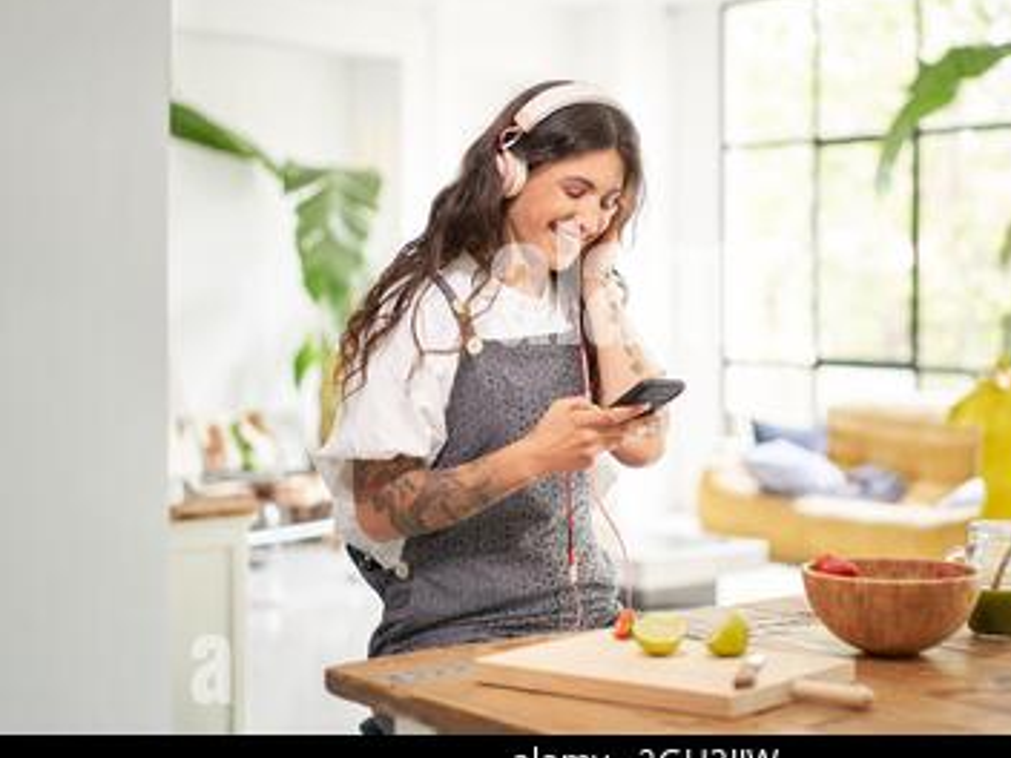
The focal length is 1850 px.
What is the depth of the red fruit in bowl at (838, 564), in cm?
225.6
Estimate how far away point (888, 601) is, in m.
2.156
